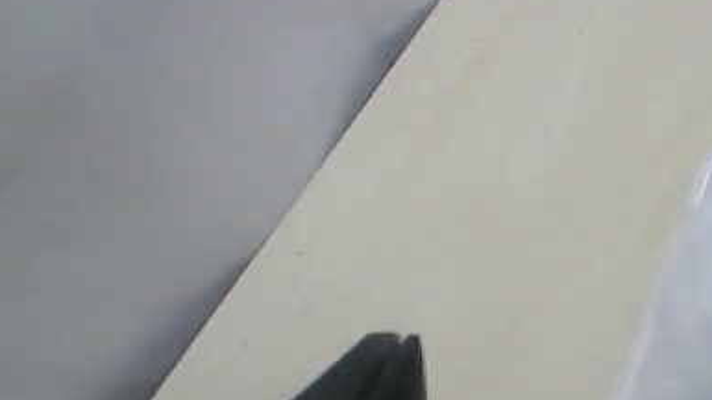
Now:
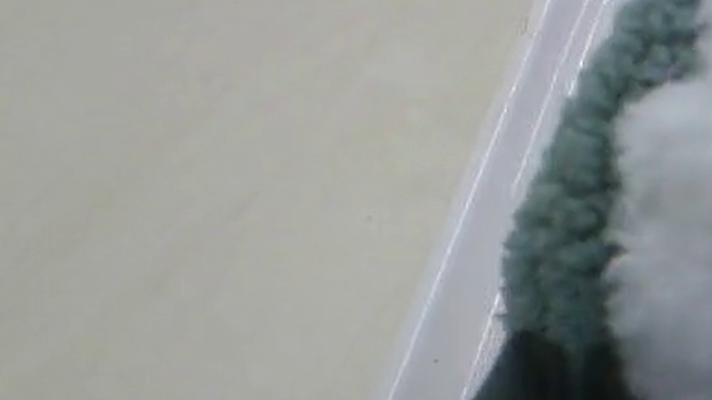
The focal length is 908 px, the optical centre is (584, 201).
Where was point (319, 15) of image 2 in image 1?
[611, 243]
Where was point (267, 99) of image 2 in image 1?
[582, 316]
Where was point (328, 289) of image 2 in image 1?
out of view
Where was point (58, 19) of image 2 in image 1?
[422, 273]
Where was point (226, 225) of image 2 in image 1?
out of view
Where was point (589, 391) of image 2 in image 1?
on the gripper
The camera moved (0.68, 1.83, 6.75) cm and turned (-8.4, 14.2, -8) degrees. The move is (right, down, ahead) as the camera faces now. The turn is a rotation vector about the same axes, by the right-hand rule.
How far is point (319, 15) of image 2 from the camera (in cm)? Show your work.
Same point in image 1: (611, 243)
Lens distortion: small
With the camera's turn undone = (611, 243) rotated by (8.4, -14.2, 8) degrees = (386, 96)
Parallax in y = 96 − 15 = 81 px
Pixels from centre = 96 − 201 = -105 px
Depth = (focal length × move down − pixels from centre × move ahead) ÷ parallax = (908 × 1.83 − (-105) × 6.75) ÷ 81 = (1661.64 − (-708.75)) ÷ 81 = 2370.39 ÷ 81 = 29.3 cm
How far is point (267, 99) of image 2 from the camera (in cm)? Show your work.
Same point in image 1: (582, 316)
Lens distortion: small
With the camera's turn undone = (582, 316) rotated by (8.4, -14.2, 8) degrees = (346, 166)
Parallax in x = 346 − 267 = 79 px
Pixels from centre = 346 − 584 = -238 px
Depth = (focal length × move right − pixels from centre × move ahead) ÷ parallax = (908 × 0.68 − (-238) × 6.75) ÷ 79 = (617.44 − (-1606.5)) ÷ 79 = 2223.94 ÷ 79 = 28.2 cm
